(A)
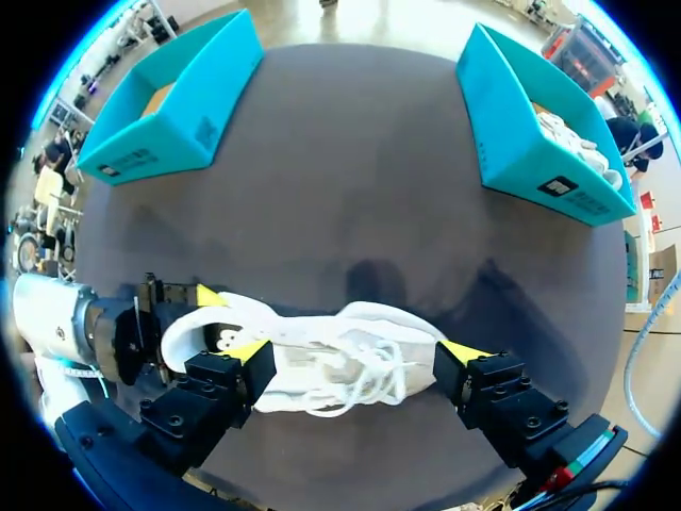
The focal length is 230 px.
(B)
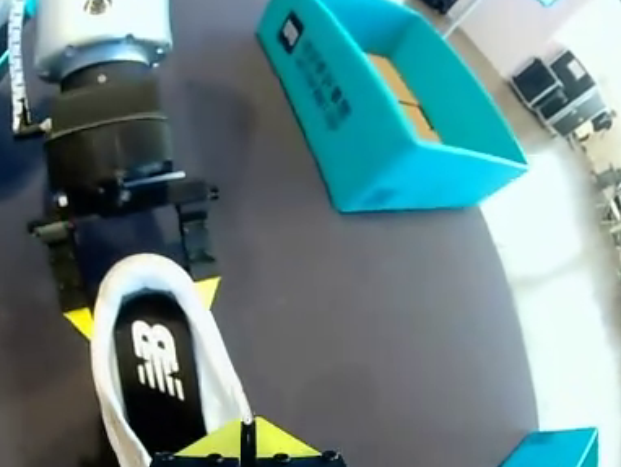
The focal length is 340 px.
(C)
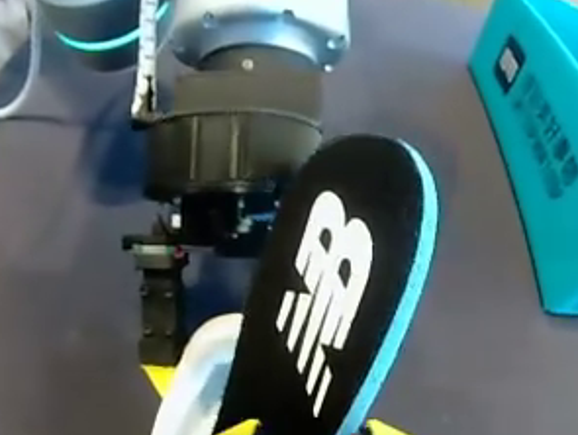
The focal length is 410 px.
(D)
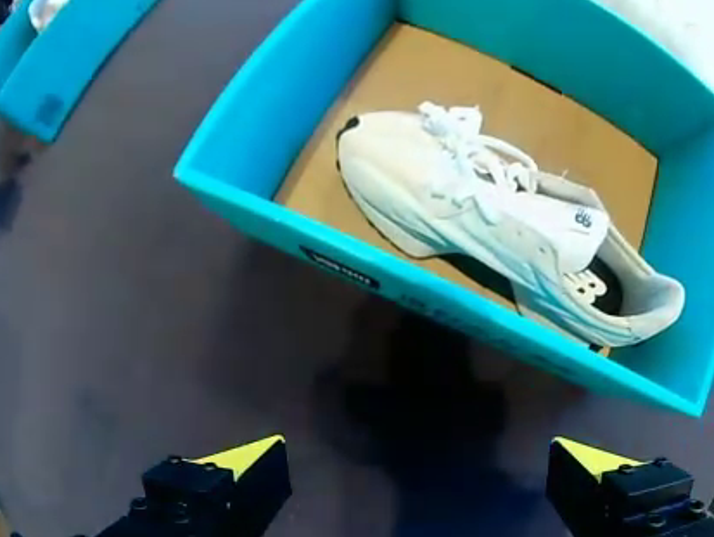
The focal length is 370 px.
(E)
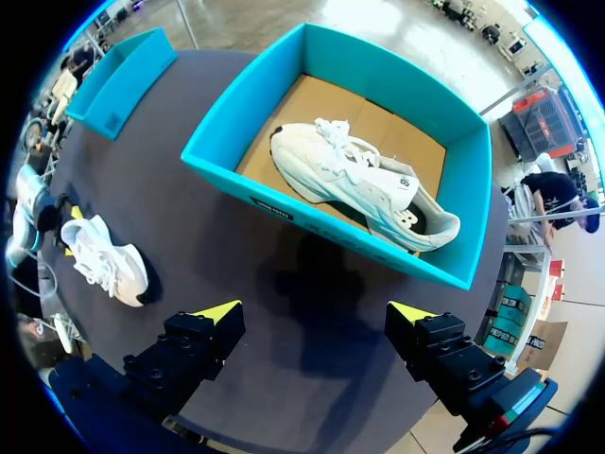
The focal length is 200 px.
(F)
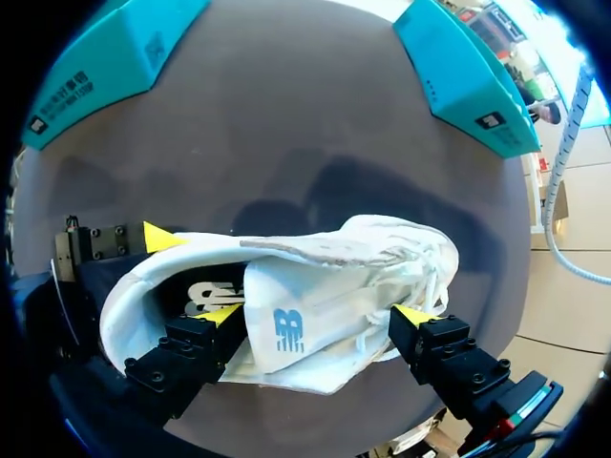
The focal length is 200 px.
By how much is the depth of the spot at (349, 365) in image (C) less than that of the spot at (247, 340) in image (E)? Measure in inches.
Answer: 7.7 inches
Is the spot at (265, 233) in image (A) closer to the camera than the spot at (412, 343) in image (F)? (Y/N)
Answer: N
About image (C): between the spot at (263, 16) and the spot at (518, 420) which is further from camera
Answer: The spot at (518, 420)
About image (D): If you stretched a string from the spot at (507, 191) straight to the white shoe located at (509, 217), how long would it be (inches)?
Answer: About 0.9 inches
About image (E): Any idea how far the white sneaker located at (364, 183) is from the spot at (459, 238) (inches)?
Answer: About 6.9 inches
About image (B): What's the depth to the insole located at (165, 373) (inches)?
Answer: About 8.3 inches
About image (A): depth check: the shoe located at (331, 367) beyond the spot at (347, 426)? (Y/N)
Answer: N
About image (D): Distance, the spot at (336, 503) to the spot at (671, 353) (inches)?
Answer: About 12.6 inches
